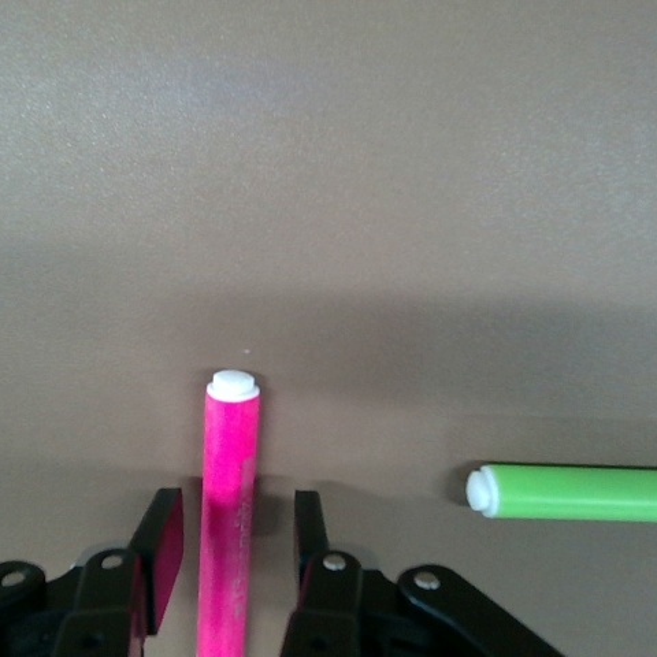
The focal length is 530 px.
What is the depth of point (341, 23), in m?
0.140
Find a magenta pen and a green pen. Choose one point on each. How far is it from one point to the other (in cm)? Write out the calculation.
Magenta pen: at (230, 451), depth ≈ 14.8 cm
Green pen: at (596, 493), depth ≈ 15.2 cm
Offset across the image ≈ 10.6 cm
Depth offset = 15.2 − 14.8 = 0.4 cm
Straight-line distance = √(offset across the image² + depth offset²) = √(10.6² + 0.4²) = 10.6 cm
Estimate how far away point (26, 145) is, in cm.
14.8
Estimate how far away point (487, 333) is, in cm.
15.4
